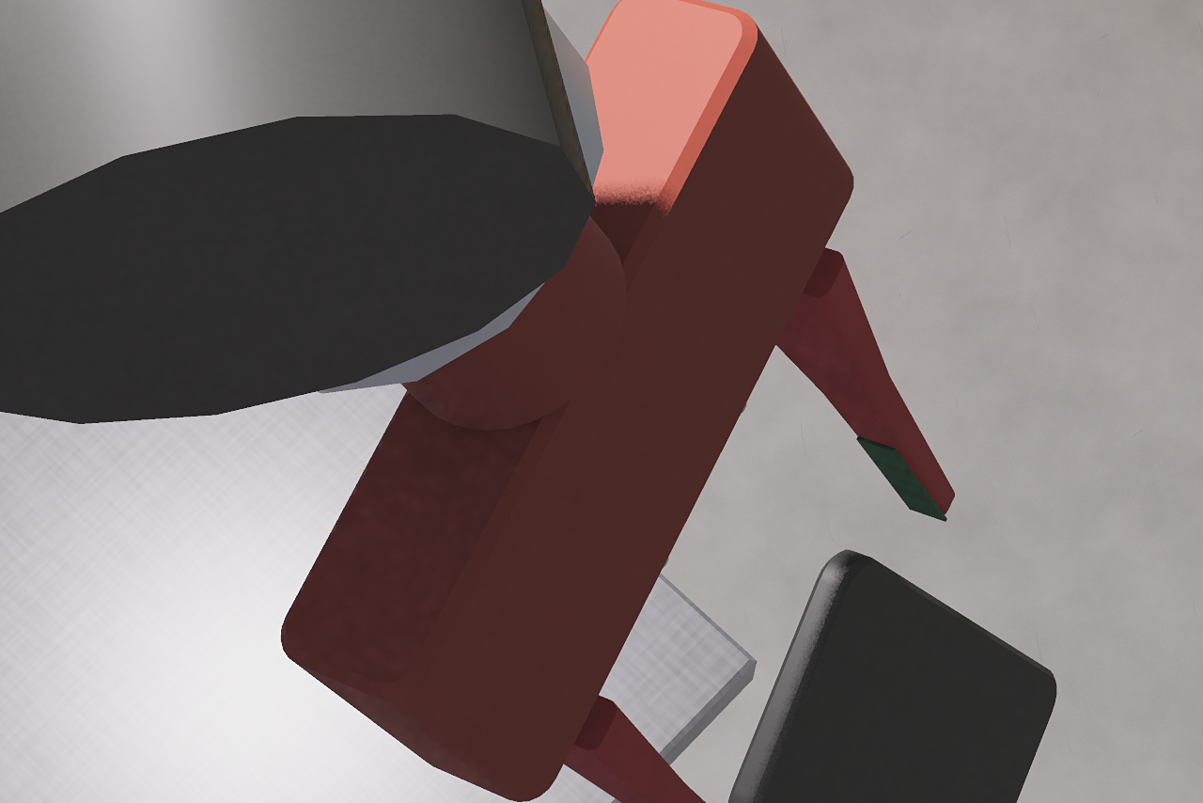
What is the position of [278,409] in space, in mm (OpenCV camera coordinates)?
(-118, 3, 1108)

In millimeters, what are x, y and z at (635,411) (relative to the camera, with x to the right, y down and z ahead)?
(6, 2, 546)

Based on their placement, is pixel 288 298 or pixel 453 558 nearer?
pixel 288 298

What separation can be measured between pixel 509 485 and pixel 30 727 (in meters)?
0.584

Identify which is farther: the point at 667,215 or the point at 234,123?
the point at 667,215

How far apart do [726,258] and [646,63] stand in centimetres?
3.9

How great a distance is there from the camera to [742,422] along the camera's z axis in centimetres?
179.3

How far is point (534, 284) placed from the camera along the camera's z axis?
1.462 ft

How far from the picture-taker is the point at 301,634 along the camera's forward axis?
525 mm

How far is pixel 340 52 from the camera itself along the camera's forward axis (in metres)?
0.381

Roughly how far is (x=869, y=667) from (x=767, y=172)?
0.538 feet

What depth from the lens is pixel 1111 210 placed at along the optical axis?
1841mm

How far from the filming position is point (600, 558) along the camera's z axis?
550 millimetres

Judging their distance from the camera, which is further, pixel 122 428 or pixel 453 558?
pixel 122 428

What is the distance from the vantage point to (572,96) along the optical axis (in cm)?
47.2

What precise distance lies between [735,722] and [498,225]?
4.359 feet

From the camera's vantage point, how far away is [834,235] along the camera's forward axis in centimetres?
183.4

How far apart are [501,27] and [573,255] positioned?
106mm

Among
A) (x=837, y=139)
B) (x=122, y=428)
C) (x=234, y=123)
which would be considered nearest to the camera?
(x=234, y=123)

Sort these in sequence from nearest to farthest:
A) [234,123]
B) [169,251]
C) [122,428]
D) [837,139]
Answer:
[234,123], [169,251], [122,428], [837,139]

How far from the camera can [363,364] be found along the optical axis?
0.458 metres

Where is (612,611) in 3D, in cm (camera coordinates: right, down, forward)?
(0.2, 3.9, 55.9)

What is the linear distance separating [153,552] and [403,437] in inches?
22.46
